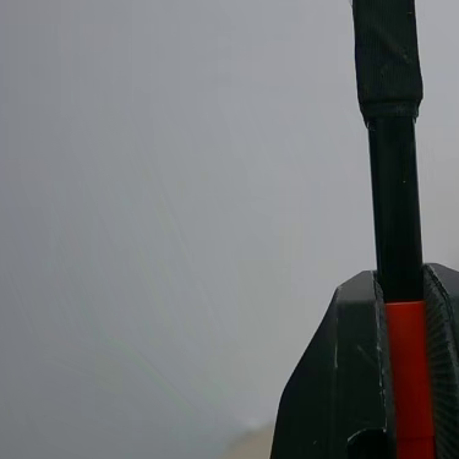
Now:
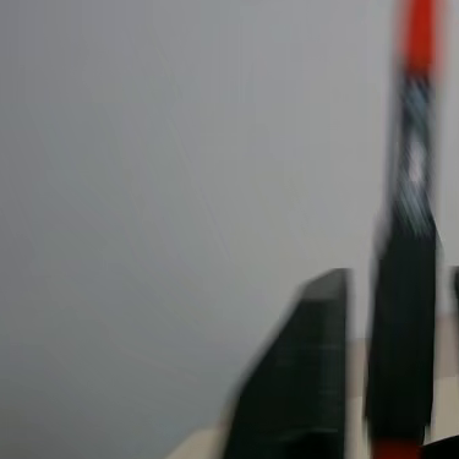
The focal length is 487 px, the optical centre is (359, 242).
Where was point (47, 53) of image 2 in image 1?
[2, 141]
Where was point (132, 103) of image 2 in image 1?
[89, 184]
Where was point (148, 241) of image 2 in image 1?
[107, 320]
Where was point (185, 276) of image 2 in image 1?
[146, 352]
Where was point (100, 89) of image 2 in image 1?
[57, 173]
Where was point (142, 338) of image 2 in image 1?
[101, 423]
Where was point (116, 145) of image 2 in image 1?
[73, 225]
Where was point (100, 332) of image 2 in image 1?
[55, 421]
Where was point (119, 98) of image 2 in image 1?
[76, 180]
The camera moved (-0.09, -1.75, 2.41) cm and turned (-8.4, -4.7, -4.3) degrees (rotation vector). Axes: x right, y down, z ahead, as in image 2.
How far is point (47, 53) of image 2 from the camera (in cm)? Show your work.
Same point in image 1: (2, 141)
Lens distortion: too large to triangulate
Estimated depth: about 77.1 cm
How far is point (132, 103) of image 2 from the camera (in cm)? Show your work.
Same point in image 1: (89, 184)
Lens distortion: small
With the camera's turn undone = (89, 184) rotated by (8.4, 4.7, 4.3) degrees = (139, 95)
Parallax in y = 95 - 103 = -8 px, too small to triangulate
Estimated depth: about 75.9 cm
